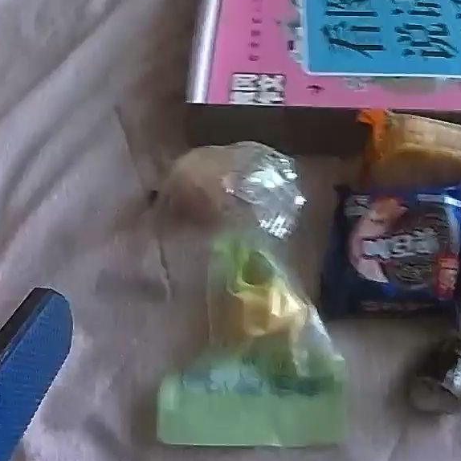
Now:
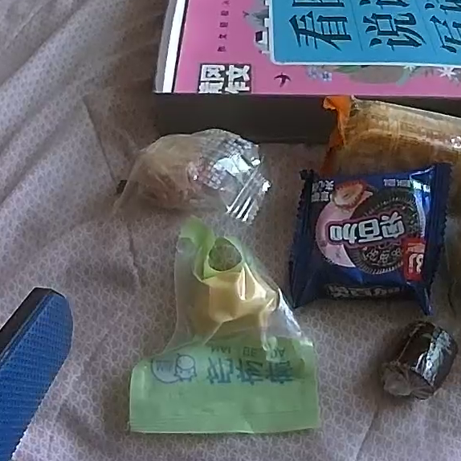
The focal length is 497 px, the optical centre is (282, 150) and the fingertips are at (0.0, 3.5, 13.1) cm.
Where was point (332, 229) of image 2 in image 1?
[365, 244]
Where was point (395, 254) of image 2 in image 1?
[428, 269]
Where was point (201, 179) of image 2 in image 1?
[235, 192]
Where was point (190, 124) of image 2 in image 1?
[223, 136]
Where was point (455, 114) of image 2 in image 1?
out of view
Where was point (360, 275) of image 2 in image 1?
[392, 291]
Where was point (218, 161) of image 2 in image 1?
[253, 174]
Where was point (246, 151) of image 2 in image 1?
[282, 164]
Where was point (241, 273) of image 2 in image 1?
[273, 287]
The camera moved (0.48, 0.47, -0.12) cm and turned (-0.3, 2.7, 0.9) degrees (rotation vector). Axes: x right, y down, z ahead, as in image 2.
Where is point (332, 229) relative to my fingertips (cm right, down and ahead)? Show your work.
Same point in image 1: (365, 244)
Lens distortion: small
With the camera's turn undone = (365, 244) rotated by (0.3, -2.7, -0.9) degrees = (342, 240)
Shift in y = 240 - 229 = 11 px
Pixels from centre = 240 - 150 = 90 px
Depth = (focal length * move down - pixels from centre * move ahead) / shift = (497 * 0.47 - 90 * (-0.12)) / 11 = (233.59 - (-10.8)) / 11 = 244.39 / 11 = 22.2 cm
Right of the camera = (x - centre x) * depth / focal length = (332 - 282) * 22.2 / 497 = 2.2 cm
Down from the camera = (y - centre y) * depth / focal length = (229 - 150) * 22.2 / 497 = 3.5 cm
From the fingertips = (right, down, depth) - fingertips = (2.2, 3.5, 22.2) - (0.0, 3.5, 13.1) = (2.2, 0.0, 9.1) cm
Would the fingertips close on that exact spot? no
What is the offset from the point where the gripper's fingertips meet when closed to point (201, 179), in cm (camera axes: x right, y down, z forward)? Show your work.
Same point in image 1: (235, 192)
Lens distortion: small
With the camera's turn undone = (235, 192) rotated by (0.3, -2.7, -0.9) degrees = (212, 191)
Shift in y = 191 - 179 = 12 px
Pixels from centre = 191 - 150 = 41 px
Depth = (focal length * move down - pixels from centre * move ahead) / shift = (497 * 0.47 - 41 * (-0.12)) / 12 = (233.59 - (-4.92)) / 12 = 238.51 / 12 = 19.9 cm
Right of the camera = (x - centre x) * depth / focal length = (201 - 282) * 19.9 / 497 = -3.2 cm
Down from the camera = (y - centre y) * depth / focal length = (179 - 150) * 19.9 / 497 = 1.2 cm
From the fingertips = (right, down, depth) - fingertips = (-3.2, 1.2, 19.9) - (0.0, 3.5, 13.1) = (-3.2, -2.3, 6.8) cm
Would the fingertips close on that exact spot? no
